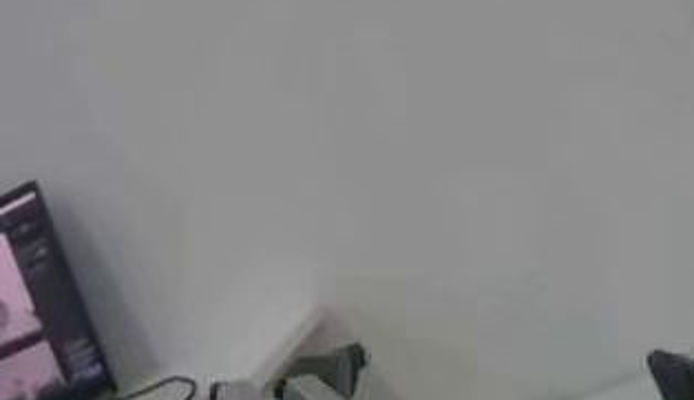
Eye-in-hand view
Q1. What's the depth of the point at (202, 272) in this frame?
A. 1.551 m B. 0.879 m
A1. B. 0.879 m

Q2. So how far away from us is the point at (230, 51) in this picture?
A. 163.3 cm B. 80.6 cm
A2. B. 80.6 cm

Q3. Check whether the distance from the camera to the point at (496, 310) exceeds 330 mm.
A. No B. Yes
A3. B. Yes

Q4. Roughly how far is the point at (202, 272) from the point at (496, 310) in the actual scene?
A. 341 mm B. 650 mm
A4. A. 341 mm

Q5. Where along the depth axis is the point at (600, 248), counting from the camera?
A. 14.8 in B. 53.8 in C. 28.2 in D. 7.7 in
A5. C. 28.2 in

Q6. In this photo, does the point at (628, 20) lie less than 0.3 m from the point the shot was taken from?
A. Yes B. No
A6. B. No

